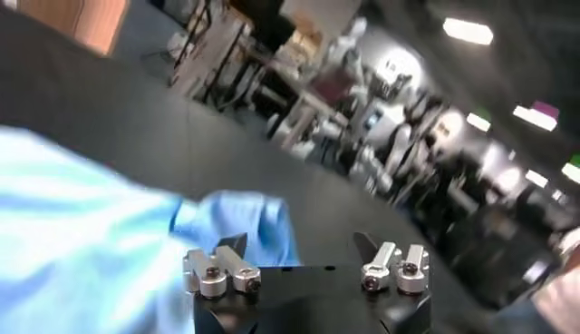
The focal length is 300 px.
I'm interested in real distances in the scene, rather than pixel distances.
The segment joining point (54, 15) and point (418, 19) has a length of 6.4 m.
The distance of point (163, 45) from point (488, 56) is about 5.1 m.
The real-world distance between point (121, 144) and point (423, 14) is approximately 7.1 m.
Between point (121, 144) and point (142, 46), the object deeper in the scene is point (142, 46).
